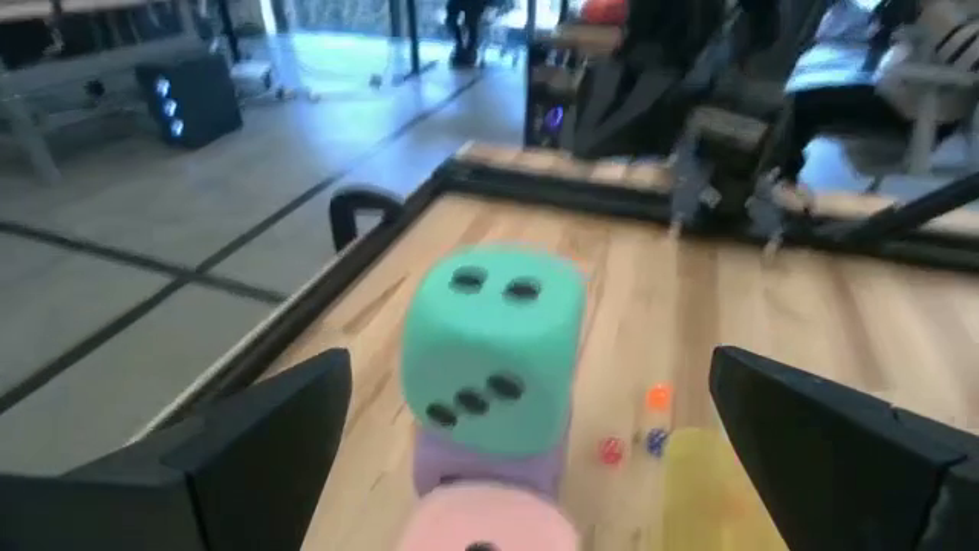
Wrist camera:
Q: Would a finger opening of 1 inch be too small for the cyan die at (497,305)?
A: yes
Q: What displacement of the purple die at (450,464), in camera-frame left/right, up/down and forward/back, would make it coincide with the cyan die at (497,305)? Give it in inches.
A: right 1.0 inches, then up 3.4 inches, then back 1.2 inches
